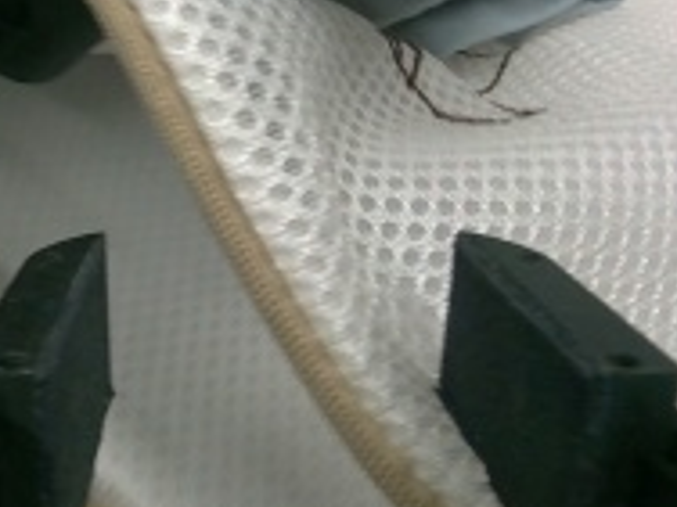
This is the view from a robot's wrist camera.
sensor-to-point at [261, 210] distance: 10.6 cm.
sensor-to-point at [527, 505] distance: 8.1 cm.
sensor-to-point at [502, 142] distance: 18.8 cm.
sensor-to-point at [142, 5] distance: 10.3 cm.
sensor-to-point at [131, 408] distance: 14.0 cm.
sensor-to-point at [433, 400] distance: 9.4 cm.
